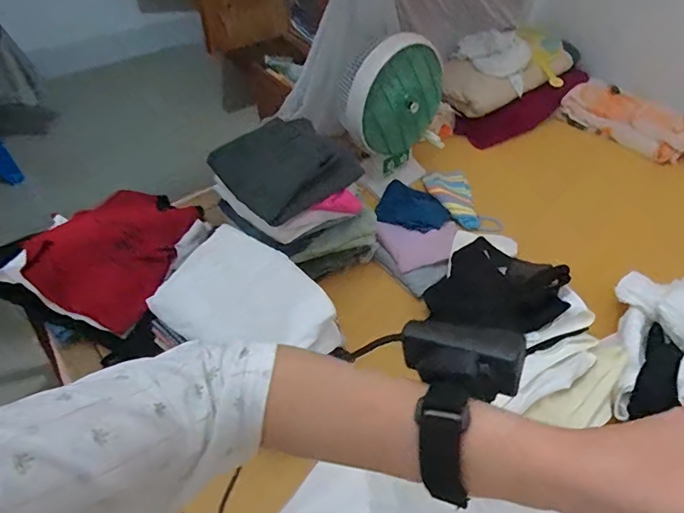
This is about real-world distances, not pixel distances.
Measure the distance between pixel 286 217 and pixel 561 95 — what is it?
112.0cm

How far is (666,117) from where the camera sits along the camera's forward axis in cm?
146.7

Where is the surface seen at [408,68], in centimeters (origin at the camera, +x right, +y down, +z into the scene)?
(15.9, -44.5, 113.7)

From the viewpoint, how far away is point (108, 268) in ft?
3.494

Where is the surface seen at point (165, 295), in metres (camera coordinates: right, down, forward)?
(-0.301, 0.067, 0.847)

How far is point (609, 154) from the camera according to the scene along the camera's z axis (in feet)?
4.887

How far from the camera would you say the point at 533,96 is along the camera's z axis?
1.504 meters

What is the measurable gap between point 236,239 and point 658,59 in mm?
1438

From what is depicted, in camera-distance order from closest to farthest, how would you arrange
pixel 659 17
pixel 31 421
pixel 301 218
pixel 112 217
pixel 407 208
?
pixel 31 421 → pixel 301 218 → pixel 112 217 → pixel 407 208 → pixel 659 17

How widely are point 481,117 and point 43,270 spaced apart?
4.036ft

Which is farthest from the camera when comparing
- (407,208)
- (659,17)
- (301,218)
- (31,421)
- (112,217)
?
(659,17)

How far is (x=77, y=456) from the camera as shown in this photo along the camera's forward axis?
21.8 centimetres

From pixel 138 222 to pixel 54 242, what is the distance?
16.7 cm

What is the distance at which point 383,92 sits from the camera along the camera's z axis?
115.7 cm

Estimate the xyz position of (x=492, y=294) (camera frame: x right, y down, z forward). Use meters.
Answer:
(0.333, 0.082, 1.054)

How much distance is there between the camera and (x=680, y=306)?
0.952 m

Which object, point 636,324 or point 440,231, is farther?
point 440,231

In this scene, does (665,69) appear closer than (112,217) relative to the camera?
No

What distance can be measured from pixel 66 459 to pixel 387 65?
107.2 cm

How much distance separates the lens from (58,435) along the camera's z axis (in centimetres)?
21.7

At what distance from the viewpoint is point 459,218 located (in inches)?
49.31

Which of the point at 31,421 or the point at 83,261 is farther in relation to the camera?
the point at 83,261

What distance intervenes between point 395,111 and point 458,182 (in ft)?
0.955
